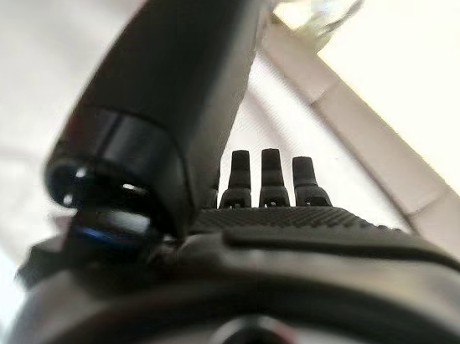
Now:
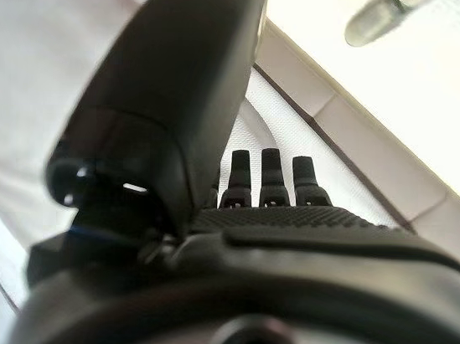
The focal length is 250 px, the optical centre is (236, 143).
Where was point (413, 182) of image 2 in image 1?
[415, 176]
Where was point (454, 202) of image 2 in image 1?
[454, 199]
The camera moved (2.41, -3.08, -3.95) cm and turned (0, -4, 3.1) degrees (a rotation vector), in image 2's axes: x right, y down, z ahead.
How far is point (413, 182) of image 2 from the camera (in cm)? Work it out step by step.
Same point in image 1: (415, 176)
Lens distortion: small
With the camera's turn undone = (415, 176) rotated by (0, 4, -3.1) degrees = (444, 167)
Disparity in x = 444 − 413 = 31 px
Pixels from centre = 444 − 236 = 208 px
Depth = (focal length × move right − pixels from centre × move ahead) ÷ disparity = (250 × 2.41 − 208 × (-3.95)) ÷ 31 = (602.5 − (-821.6)) ÷ 31 = 1424.1 ÷ 31 = 45.9 cm
